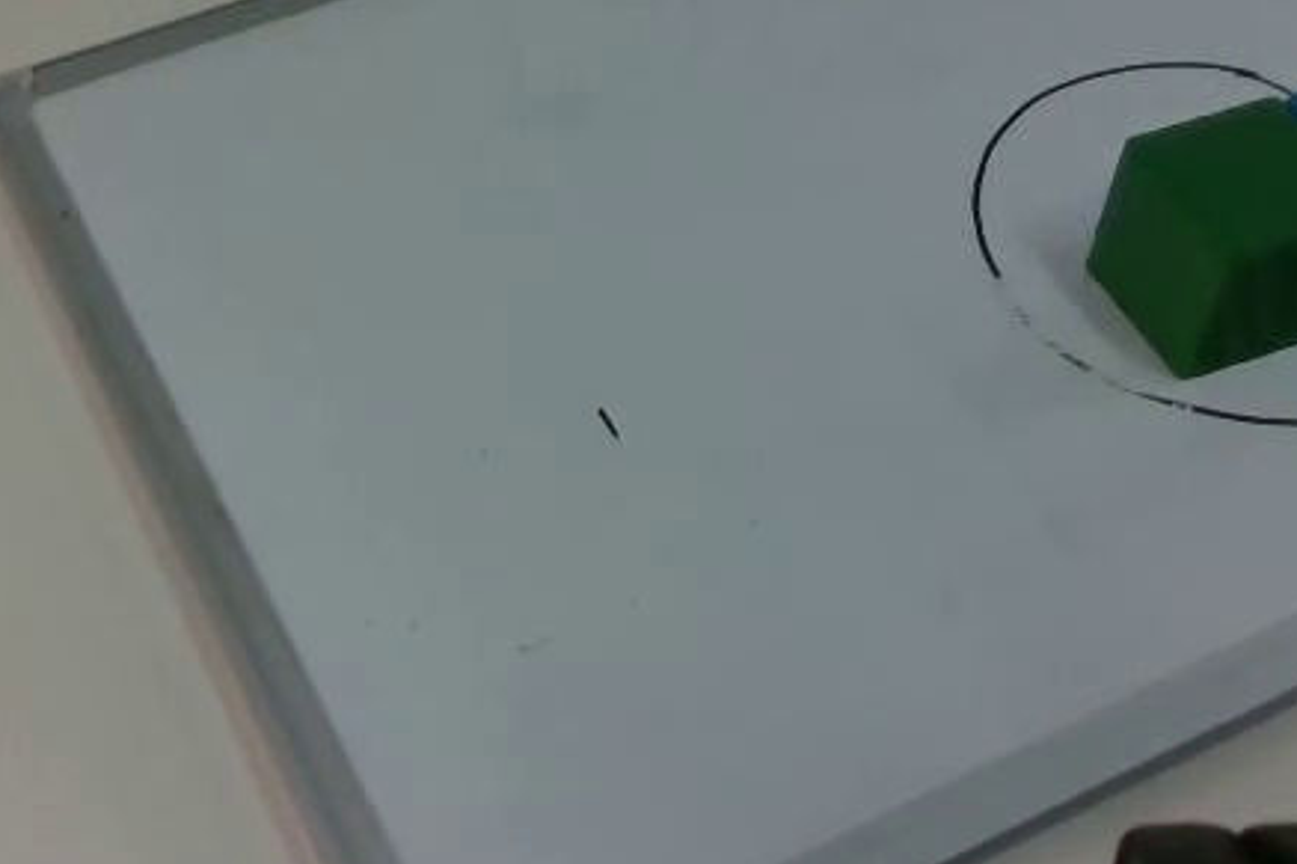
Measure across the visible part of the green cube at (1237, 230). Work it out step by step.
Actual size ~ 6.7 cm
Edges: (1204, 120), (1274, 353)
Size in pixels = sqrt((1274 - 1204)**2 + (353 - 120)**2) = 243 px
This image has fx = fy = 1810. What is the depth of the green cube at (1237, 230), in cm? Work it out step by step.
Distance from the camera = focal length * actual size / size in pixels = 1810 * 6.7 / 243 = 49.9 cm
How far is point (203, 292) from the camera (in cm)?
55.3
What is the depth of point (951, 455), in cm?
49.6
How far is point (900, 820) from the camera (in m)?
0.43
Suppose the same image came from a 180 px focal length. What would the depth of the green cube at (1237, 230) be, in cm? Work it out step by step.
Distance from the camera = focal length * actual size / size in pixels = 180 * 6.7 / 243 = 5.0 cm
